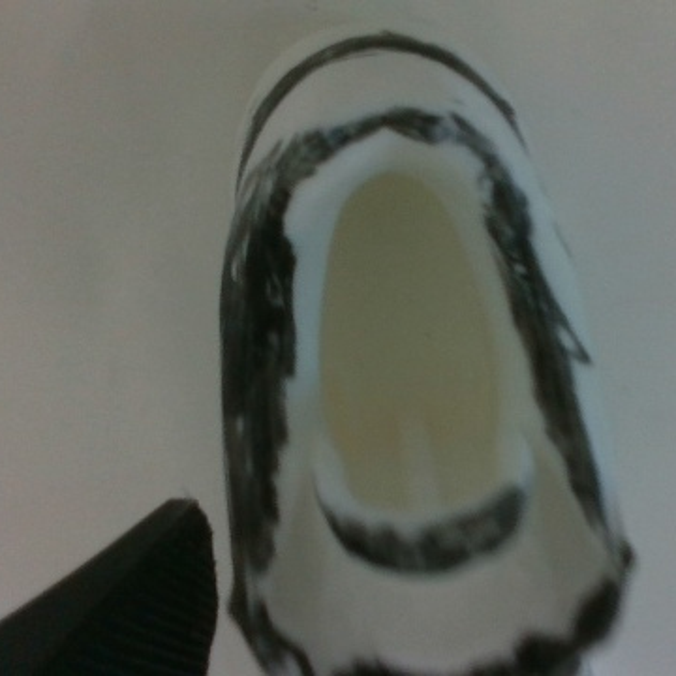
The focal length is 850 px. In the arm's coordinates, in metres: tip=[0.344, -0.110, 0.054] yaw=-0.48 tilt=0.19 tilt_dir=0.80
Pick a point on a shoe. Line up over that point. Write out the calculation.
Shoe: at (415, 357)
Where the gripper would land: (463, 571)
Gap right in the picture ≈ -0.005 m
Gap up in the picture ≈ 0.022 m
Picture right, in the arm's axes = (cos(yaw), sin(yaw)) = (cos(-0.48), sin(-0.48)) = (0.887, -0.462)
Picture up, in the arm's axes = (-sin(yaw), cos(yaw)) = (0.462, 0.887)
Move = gap right × picture right + gap up × picture up = -0.005 × (0.887, -0.462) + 0.022 × (0.462, 0.887) = (0.006, 0.022) m
Target = tip + move = (0.344, -0.110) + (0.006, 0.022) = (0.350, -0.088) m
Length of the move = √(0.006² + 0.022²) = 0.023 m
Lined up already (within 0.02 m)? 0.023 ≥ 0.02, so no
